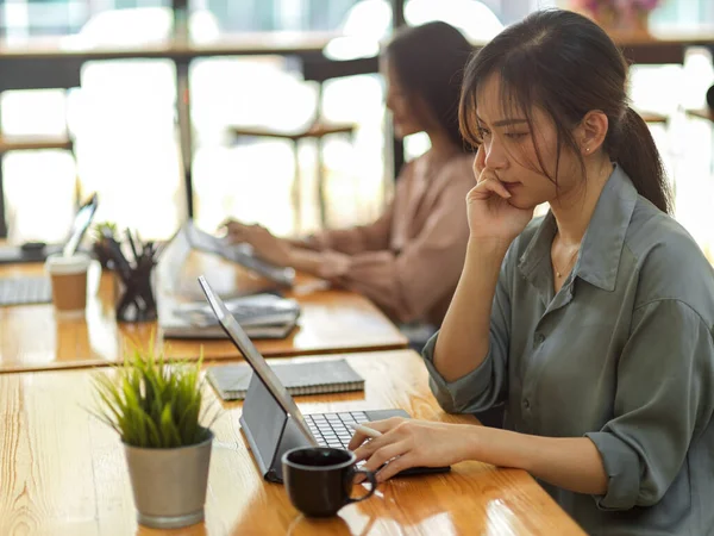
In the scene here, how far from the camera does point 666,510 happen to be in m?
1.41

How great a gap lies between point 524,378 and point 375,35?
536cm

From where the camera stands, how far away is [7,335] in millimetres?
2090

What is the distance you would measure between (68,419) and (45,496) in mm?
297

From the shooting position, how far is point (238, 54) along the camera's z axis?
18.3 ft

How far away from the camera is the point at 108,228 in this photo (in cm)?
236

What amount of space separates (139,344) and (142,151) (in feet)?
17.0

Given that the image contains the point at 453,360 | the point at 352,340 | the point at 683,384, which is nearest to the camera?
the point at 683,384

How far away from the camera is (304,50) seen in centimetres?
566

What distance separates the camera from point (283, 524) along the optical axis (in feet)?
3.81

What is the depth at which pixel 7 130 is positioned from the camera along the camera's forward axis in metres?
7.22

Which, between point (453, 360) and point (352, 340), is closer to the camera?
point (453, 360)

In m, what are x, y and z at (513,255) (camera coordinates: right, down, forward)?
(0.25, -0.02, 1.70)

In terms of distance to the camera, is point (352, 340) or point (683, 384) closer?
point (683, 384)

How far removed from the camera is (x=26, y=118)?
24.7 feet

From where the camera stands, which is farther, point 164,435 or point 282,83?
point 282,83

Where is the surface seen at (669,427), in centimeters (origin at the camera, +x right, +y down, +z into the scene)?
(39, 20, 133)

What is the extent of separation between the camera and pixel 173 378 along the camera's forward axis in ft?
3.70

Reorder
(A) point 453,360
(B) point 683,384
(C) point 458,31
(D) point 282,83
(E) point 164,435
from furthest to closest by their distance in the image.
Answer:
1. (D) point 282,83
2. (C) point 458,31
3. (A) point 453,360
4. (B) point 683,384
5. (E) point 164,435

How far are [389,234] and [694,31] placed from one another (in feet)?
12.5

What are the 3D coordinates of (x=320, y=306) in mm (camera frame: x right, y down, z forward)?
(-79, 84, 2334)

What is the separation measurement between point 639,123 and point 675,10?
6498 mm

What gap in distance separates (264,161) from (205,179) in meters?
0.47
